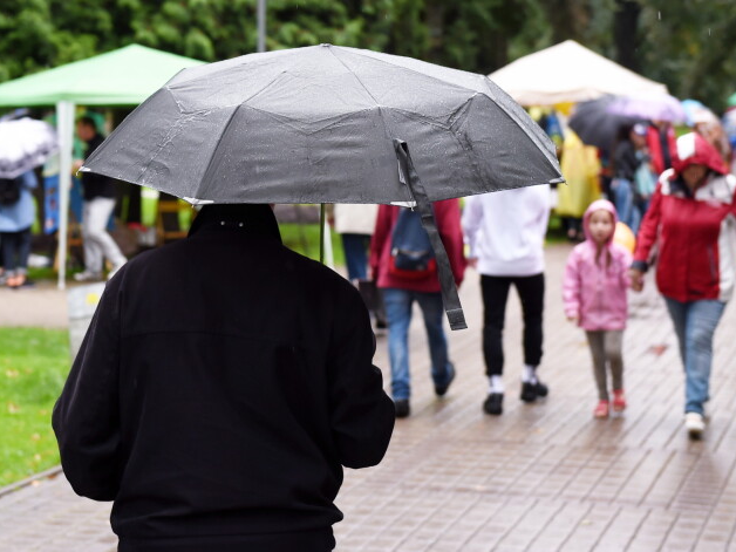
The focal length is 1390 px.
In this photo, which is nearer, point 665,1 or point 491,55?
point 491,55

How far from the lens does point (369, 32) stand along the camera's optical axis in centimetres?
2720

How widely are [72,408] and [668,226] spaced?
5796 mm

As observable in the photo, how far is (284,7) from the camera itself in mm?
24434

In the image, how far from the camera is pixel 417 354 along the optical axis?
11.8 m

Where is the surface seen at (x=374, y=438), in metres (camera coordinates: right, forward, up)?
(0.01, 3.21, -0.37)

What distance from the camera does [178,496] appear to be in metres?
3.02

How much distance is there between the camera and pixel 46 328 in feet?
42.5

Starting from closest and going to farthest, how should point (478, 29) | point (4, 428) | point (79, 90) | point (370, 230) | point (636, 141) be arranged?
point (4, 428)
point (370, 230)
point (79, 90)
point (636, 141)
point (478, 29)

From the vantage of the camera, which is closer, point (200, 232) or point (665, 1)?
point (200, 232)

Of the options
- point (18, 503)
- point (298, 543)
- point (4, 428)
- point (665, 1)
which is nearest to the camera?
point (298, 543)

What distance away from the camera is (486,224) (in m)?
8.97

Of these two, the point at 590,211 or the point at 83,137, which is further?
the point at 83,137

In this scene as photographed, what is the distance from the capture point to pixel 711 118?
21.0 m

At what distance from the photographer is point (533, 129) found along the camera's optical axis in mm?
3726

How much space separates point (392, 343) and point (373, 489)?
77.7 inches

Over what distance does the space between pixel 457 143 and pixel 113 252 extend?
1291 centimetres

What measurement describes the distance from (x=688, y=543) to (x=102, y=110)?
631 inches

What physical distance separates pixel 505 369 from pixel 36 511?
5.07 meters

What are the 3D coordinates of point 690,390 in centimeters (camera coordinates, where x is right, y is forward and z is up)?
(196, 848, -70)

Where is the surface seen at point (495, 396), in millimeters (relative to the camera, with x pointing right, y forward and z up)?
(839, 9197, -797)

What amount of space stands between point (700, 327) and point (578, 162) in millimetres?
12764

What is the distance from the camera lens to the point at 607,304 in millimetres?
8996
